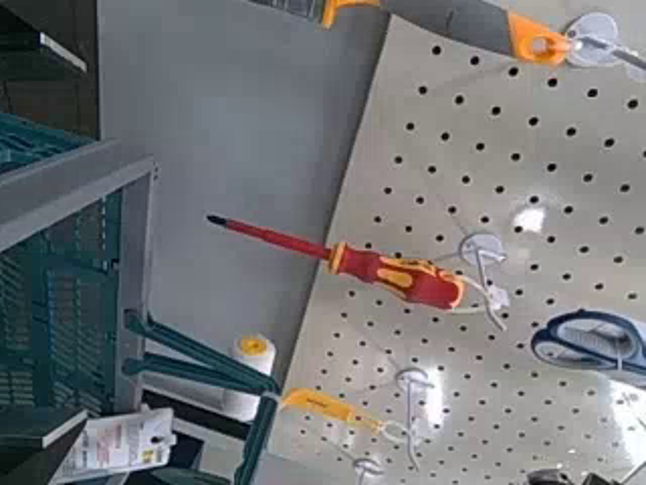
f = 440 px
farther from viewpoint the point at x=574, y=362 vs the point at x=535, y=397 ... the point at x=535, y=397
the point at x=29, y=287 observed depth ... 31.2 centimeters
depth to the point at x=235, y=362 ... 31.9 centimeters
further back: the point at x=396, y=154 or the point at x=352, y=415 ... the point at x=352, y=415
